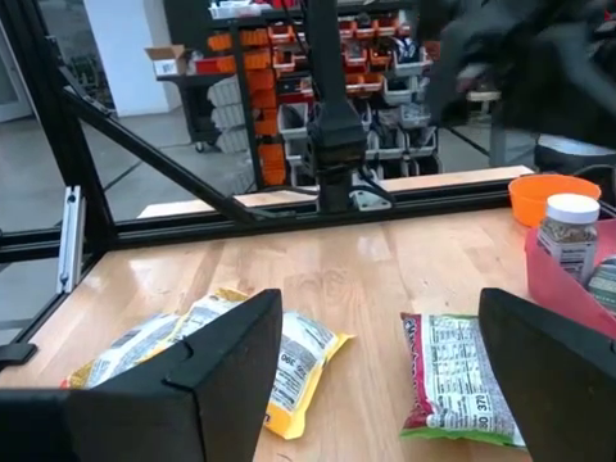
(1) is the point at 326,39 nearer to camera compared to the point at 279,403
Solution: no
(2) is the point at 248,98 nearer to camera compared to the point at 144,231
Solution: no
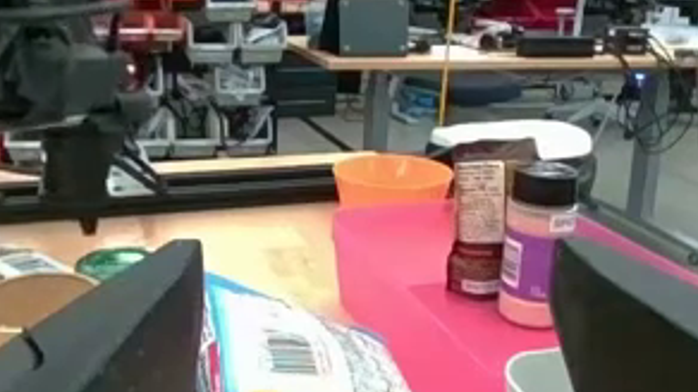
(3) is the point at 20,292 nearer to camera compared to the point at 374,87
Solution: yes
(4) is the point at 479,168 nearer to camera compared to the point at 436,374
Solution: no
